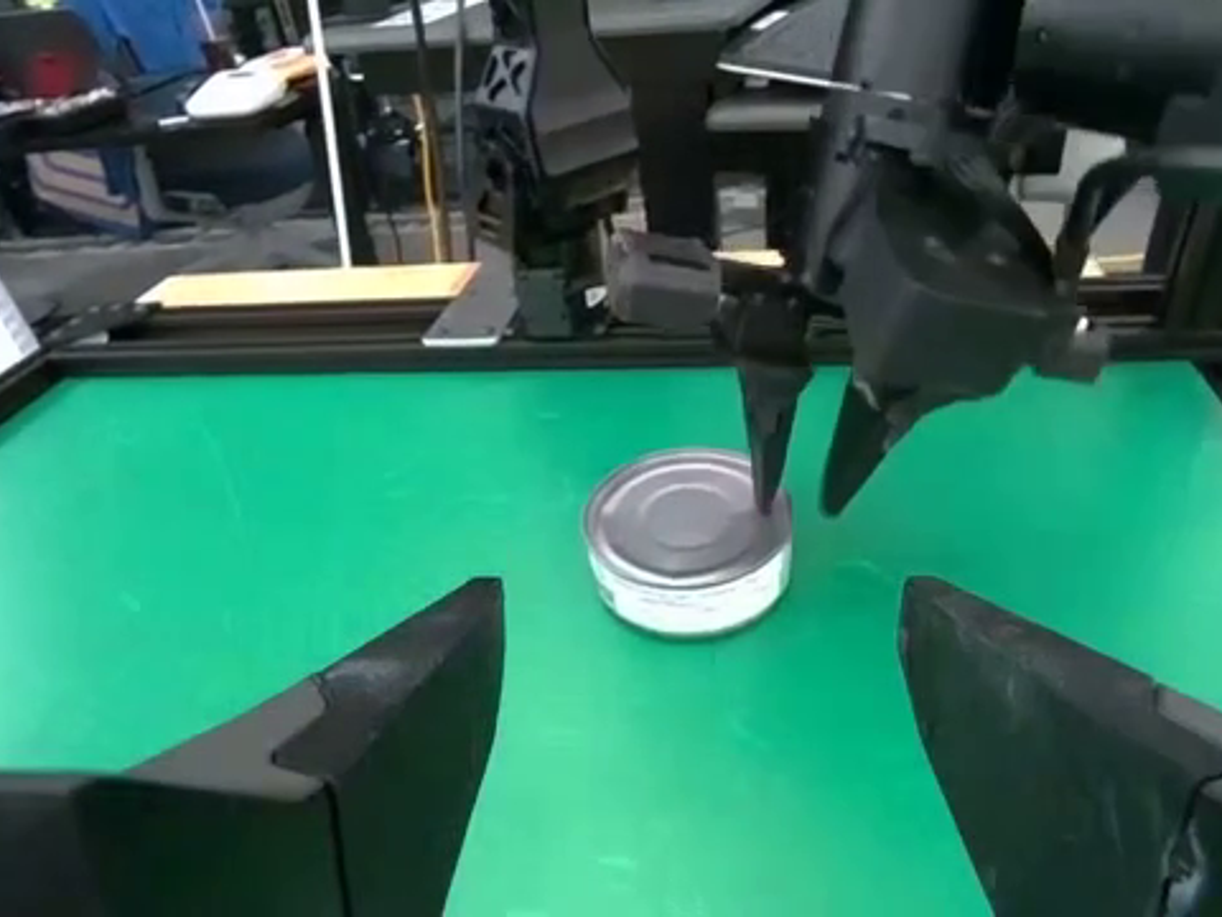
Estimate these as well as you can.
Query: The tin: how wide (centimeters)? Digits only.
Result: 8.0
